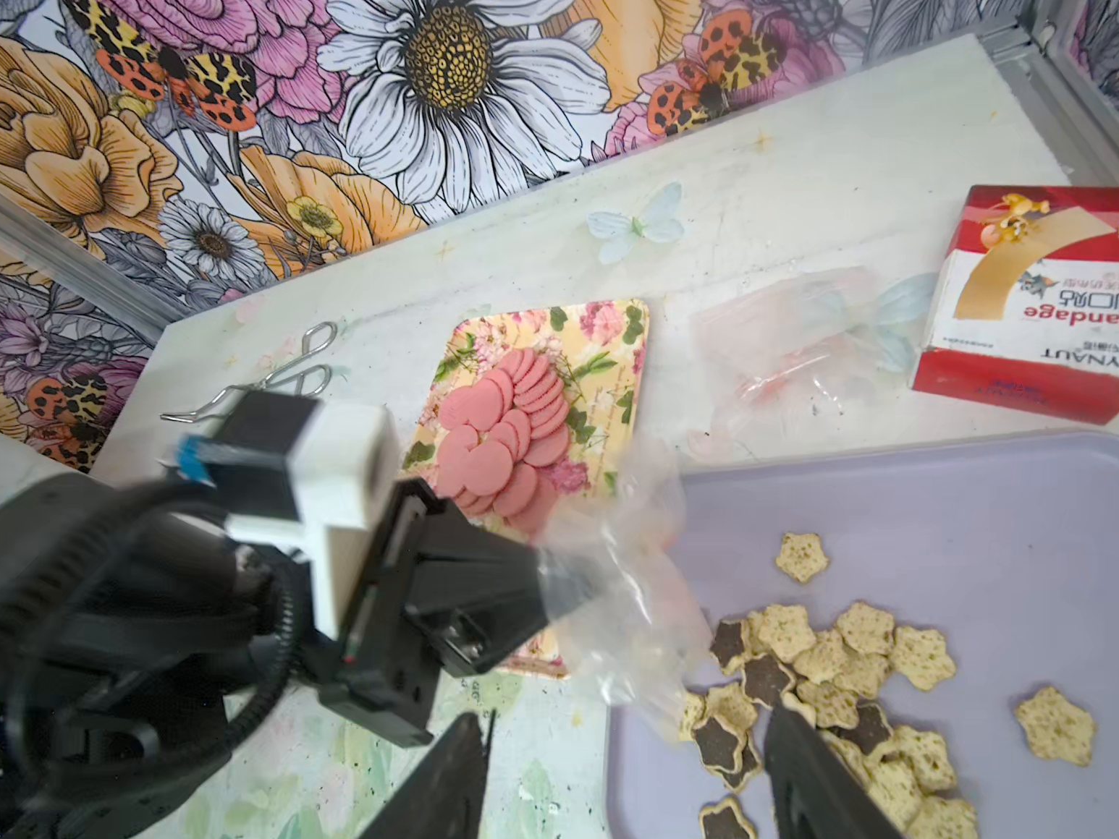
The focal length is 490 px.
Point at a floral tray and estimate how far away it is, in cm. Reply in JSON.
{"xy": [590, 338], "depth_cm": 44.0}
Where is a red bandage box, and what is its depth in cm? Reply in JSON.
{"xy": [1043, 330], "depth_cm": 28.0}
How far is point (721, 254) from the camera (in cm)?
44.0
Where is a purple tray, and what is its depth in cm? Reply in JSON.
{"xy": [1028, 544], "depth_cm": 27.1}
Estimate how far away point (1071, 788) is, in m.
0.23
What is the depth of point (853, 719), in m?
0.25
